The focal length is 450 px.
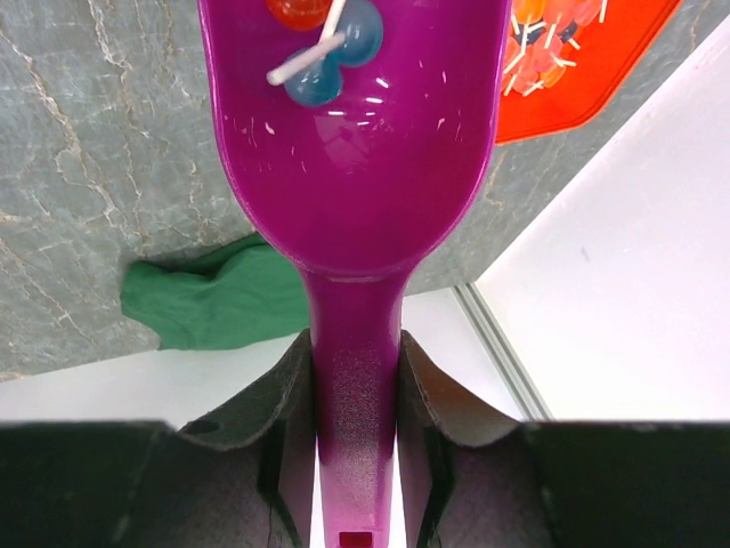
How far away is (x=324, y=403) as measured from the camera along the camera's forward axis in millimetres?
115

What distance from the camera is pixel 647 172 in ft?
1.688

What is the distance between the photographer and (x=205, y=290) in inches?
15.60

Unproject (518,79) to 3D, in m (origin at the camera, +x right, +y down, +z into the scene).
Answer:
(0.126, -0.158, 0.359)

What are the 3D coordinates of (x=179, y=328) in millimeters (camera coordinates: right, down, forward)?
(-187, 54, 453)

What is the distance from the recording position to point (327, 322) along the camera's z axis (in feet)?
0.346

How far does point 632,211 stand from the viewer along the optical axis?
1.756ft

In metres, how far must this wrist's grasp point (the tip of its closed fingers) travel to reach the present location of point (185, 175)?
0.232

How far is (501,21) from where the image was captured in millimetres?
85

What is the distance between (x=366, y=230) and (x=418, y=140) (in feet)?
0.072

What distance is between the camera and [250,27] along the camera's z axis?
8.5 cm

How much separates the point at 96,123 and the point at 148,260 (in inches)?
5.76

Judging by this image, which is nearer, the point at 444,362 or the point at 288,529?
the point at 288,529

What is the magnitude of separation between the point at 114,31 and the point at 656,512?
280mm

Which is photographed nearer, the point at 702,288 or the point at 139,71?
the point at 139,71

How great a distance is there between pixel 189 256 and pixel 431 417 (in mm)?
365

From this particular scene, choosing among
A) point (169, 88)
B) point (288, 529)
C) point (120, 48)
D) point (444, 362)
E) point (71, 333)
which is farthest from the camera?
point (444, 362)

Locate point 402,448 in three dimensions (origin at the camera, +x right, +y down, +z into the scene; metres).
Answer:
(0.009, 0.040, 0.104)

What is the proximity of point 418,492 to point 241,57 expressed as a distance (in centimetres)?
8.8

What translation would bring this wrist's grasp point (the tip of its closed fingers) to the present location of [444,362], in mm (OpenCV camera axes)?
(128, 116, 547)

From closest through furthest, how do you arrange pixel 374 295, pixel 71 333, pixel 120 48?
pixel 374 295 < pixel 120 48 < pixel 71 333

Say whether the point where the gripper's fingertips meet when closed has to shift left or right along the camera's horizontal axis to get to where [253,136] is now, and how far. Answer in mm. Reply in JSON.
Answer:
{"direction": "left", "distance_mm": 21}

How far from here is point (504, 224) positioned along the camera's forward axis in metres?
0.614

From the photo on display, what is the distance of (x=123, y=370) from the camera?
52.1 cm

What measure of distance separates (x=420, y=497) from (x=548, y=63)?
37.5 cm

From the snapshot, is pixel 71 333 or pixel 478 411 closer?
pixel 478 411

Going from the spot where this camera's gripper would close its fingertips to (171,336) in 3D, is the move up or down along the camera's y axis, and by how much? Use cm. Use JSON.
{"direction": "down", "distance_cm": 4.4}
